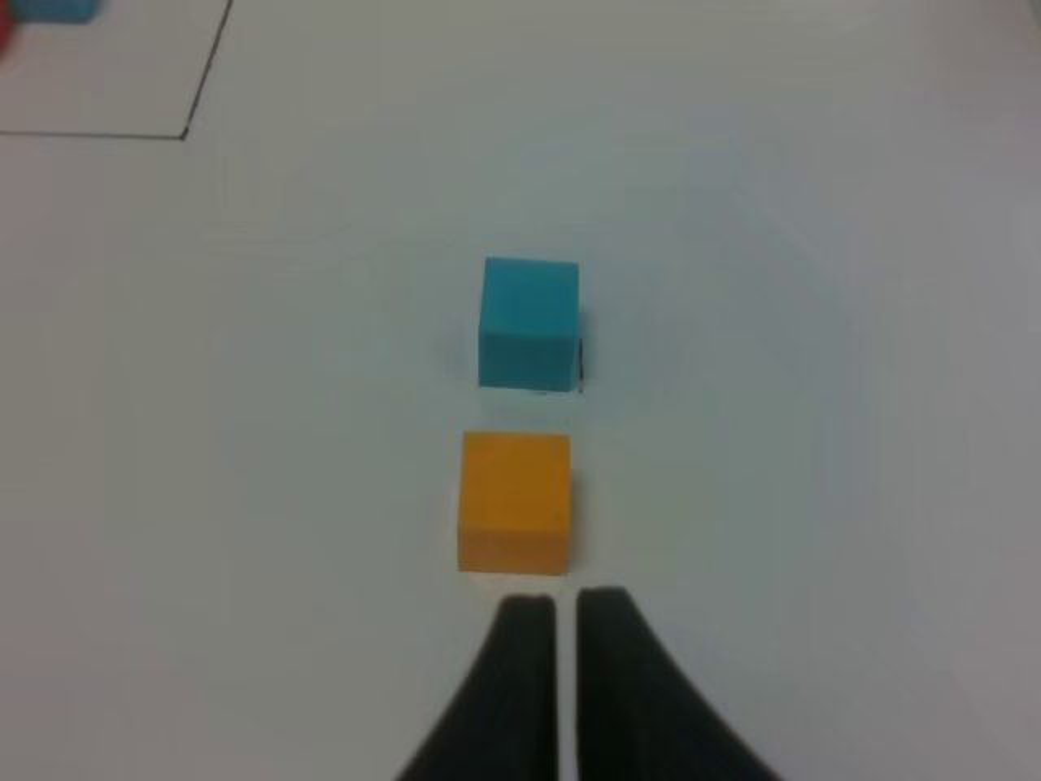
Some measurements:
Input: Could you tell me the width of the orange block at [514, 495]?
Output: About 3.9 centimetres.
